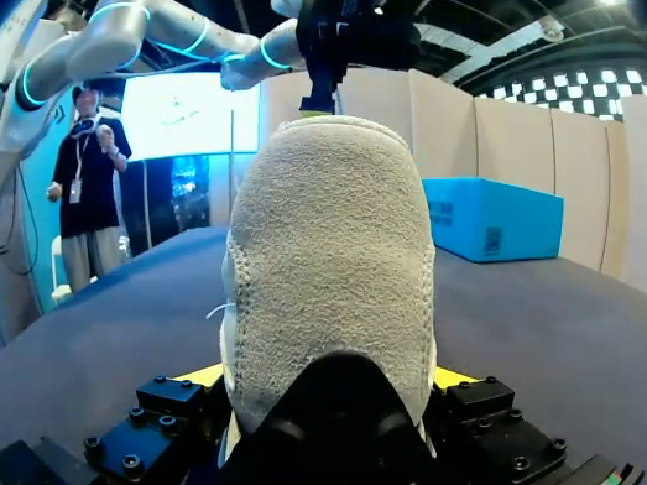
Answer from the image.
Looking at this photo, is the spot at x=181, y=356 farther from the camera than the spot at x=217, y=287? No
What's the front-to-back distance from the spot at x=344, y=295 to the spot at x=462, y=323, relative to the camera in cm? 12.1
how far away is the spot at x=217, y=287 from the spot at x=181, y=356
(Unit: cm) 14.4
What's the depth of the spot at x=314, y=238 in this frame in cm? 8.0
Which lies at the greater depth: the spot at x=475, y=74 or the spot at x=172, y=222? spot at x=475, y=74
